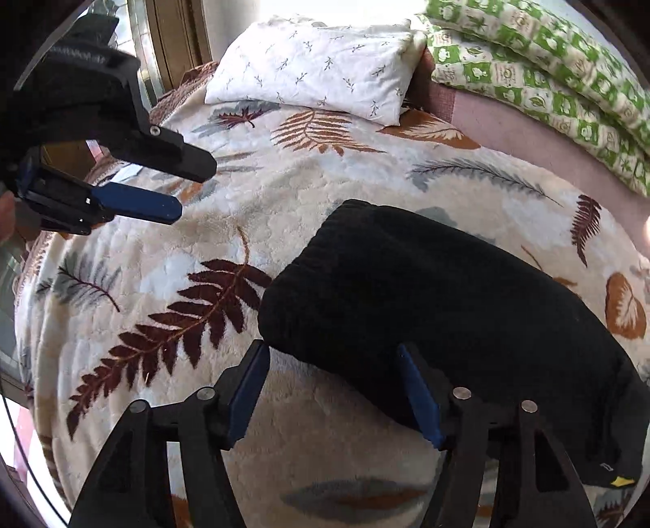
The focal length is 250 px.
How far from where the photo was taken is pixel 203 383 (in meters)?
0.124

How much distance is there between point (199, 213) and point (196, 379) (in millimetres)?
143

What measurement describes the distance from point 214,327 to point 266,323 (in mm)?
48

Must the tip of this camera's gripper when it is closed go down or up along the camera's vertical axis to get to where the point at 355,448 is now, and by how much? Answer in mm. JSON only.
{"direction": "down", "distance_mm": 53}

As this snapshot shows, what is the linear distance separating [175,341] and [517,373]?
20.6 cm

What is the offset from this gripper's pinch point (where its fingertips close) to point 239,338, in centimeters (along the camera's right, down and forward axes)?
(-5.7, -0.1, 1.3)

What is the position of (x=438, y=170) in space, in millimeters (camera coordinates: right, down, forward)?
(125, -126, 253)

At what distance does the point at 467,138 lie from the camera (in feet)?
1.043

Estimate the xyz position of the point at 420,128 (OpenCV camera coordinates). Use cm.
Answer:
(13.7, -23.0, 31.6)

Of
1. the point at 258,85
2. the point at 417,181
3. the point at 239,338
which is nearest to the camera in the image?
the point at 239,338

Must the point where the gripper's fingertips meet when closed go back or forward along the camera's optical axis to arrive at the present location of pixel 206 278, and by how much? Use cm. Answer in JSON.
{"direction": "forward", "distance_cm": 3.3}

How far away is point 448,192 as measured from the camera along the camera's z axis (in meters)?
0.228

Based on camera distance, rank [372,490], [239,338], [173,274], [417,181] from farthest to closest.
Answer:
[417,181] > [173,274] > [239,338] > [372,490]

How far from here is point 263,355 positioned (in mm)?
103

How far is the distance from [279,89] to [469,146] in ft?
1.015

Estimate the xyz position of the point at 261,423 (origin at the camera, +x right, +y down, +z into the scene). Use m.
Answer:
(-0.038, 0.078, 0.116)

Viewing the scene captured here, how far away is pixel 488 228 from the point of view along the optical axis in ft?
0.656

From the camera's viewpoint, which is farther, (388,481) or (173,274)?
(173,274)

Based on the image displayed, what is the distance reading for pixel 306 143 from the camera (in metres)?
0.280

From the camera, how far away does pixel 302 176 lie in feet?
0.768

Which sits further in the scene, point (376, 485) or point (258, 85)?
point (258, 85)

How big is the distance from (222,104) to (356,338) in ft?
1.677

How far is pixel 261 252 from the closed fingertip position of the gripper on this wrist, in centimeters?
9.2

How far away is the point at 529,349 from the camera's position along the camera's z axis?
10.6 centimetres

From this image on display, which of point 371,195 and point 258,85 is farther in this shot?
point 258,85

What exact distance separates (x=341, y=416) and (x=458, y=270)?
0.104 m

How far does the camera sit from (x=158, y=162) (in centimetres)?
8.4
